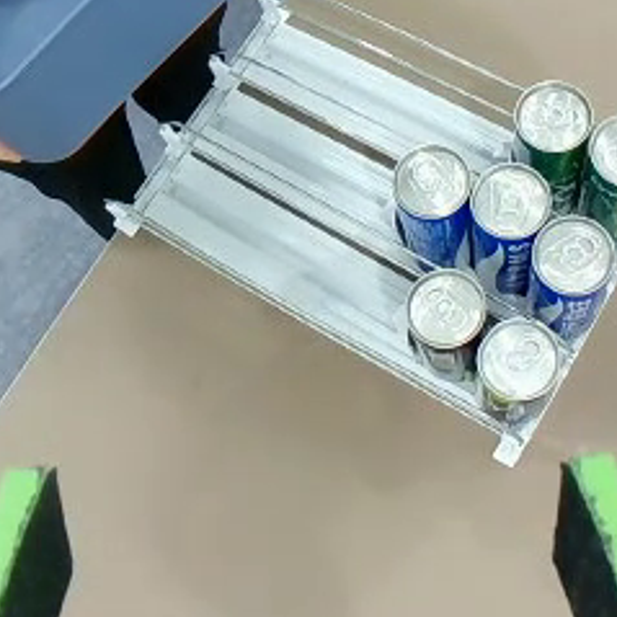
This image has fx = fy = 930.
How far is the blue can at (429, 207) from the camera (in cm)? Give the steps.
Actual size ≈ 4.6 cm
Edge pixels: (396, 207), (468, 207)
Size in the image = 468 − 396 = 72 px
Distance from the camera = focal length × actual size / size in the image = 930 × 4.6 / 72 = 59.4 cm
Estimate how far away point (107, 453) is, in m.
0.705
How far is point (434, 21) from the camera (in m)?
0.794
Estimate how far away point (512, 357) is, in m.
0.554
